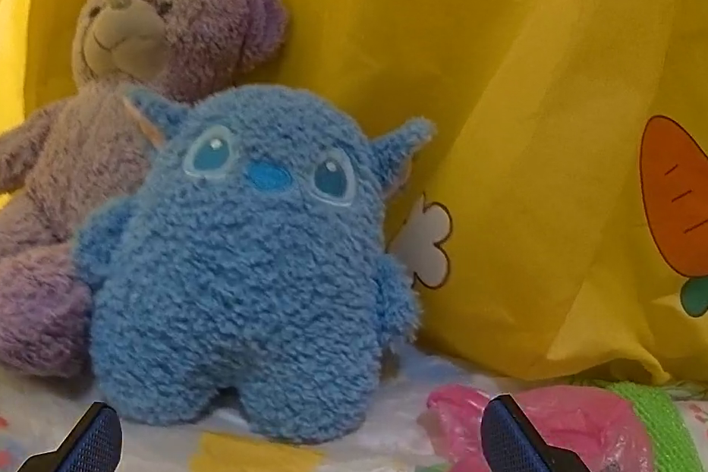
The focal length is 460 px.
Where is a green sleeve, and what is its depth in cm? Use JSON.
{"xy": [672, 450], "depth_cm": 21.0}
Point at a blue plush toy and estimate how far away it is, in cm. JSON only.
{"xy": [247, 260], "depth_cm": 22.3}
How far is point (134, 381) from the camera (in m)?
0.229
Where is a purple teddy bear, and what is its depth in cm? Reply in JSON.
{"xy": [80, 154], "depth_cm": 32.8}
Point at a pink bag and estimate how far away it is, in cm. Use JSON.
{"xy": [588, 433], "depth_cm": 15.4}
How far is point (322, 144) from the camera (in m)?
0.246
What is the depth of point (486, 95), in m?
0.227
